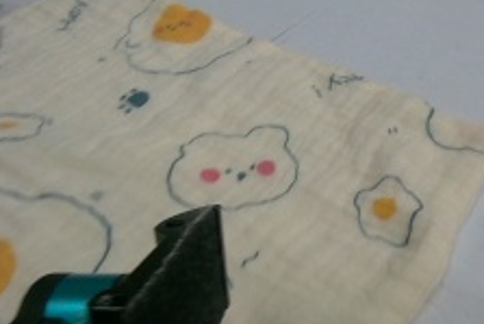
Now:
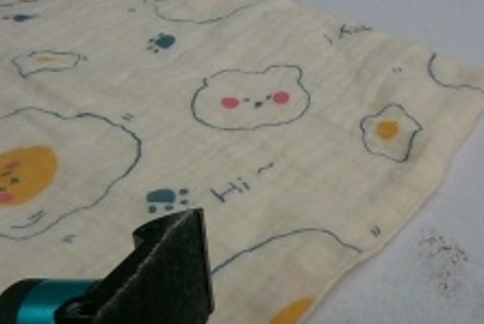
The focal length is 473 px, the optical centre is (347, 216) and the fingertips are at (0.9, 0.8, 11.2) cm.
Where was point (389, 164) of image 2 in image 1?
[388, 250]
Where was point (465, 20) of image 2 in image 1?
[463, 66]
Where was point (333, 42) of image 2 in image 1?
[322, 95]
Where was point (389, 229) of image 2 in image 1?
out of view
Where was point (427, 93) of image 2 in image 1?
[427, 160]
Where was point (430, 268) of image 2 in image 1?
out of view
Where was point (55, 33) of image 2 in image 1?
[16, 91]
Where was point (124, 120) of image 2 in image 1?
[92, 200]
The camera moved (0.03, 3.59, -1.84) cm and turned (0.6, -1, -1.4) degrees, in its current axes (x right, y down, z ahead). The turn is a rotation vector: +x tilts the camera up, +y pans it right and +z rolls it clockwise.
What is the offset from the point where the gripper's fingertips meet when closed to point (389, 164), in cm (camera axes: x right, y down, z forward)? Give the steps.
Same point in image 1: (388, 250)
Lens distortion: small
With the camera's turn undone = (388, 250) rotated by (-0.6, 1, 1.4) degrees = (395, 256)
Shift in y = 256 − 164 = 92 px
Pixels from centre = 256 − 216 = 40 px
Depth = (focal length × move down − pixels from centre × move ahead) / shift = (473 × 3.59 − 40 × (-1.84)) / 92 = (1698.07 − (-73.6)) / 92 = 1771.67 / 92 = 19.3 cm
Right of the camera = (x − centre x) × depth / focal length = (389 − 347) × 19.3 / 473 = 1.7 cm
Down from the camera = (y − centre y) × depth / focal length = (164 − 216) × 19.3 / 473 = -2.1 cm
From the fingertips = (right, down, depth) − fingertips = (1.7, -2.1, 19.3) − (0.9, 0.8, 11.2) = (0.8, -2.9, 8.1) cm
Between the fingers? no
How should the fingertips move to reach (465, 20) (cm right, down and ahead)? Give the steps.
Same point in image 1: (463, 66)
Lens distortion: small
With the camera's turn undone = (463, 66) rotated by (-0.6, 1, 1.4) degrees = (475, 74)
Shift in y = 74 − 20 = 54 px
Pixels from centre = 74 − 216 = -142 px
Depth = (focal length × move down − pixels from centre × move ahead) / shift = (473 × 3.59 − (-142) × (-1.84)) / 54 = (1698.07 − 261.28) / 54 = 1436.79 / 54 = 26.6 cm
Right of the camera = (x − centre x) × depth / focal length = (465 − 347) × 26.6 / 473 = 6.6 cm
Down from the camera = (y − centre y) × depth / focal length = (20 − 216) × 26.6 / 473 = -11.0 cm
From the fingertips = (right, down, depth) − fingertips = (6.6, -11.0, 26.6) − (0.9, 0.8, 11.2) = (5.7, -11.8, 15.4) cm
Between the fingers? no
